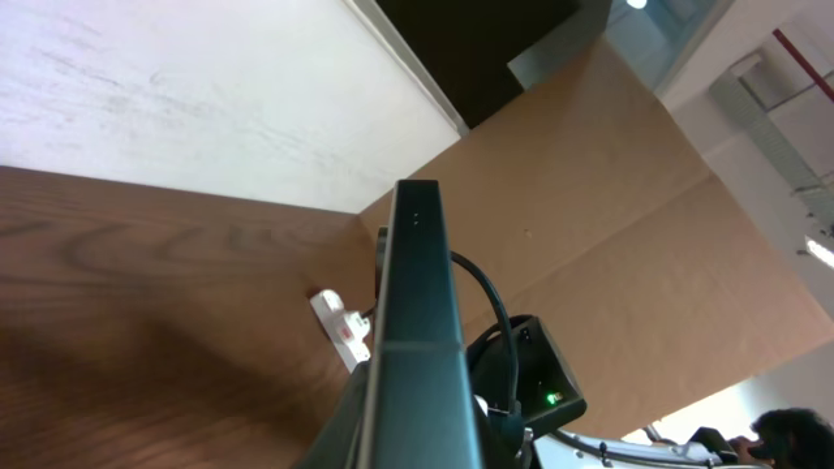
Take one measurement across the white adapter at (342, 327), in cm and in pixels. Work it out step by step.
Physical size ≈ 6.9 cm
Endpoints: (328, 336), (361, 317)
Size in pixels = √((361 − 328)² + (336 − 317)²) = 38 px
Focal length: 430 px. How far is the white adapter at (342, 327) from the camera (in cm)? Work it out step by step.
Distance from the camera = focal length × physical size / size in pixels = 430 × 6.9 / 38 = 78.1 cm
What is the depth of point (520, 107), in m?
1.093
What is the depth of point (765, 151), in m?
3.307
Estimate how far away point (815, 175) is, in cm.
308.4
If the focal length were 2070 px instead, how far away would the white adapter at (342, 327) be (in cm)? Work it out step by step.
Distance from the camera = focal length × physical size / size in pixels = 2070 × 6.9 / 38 = 375.9 cm
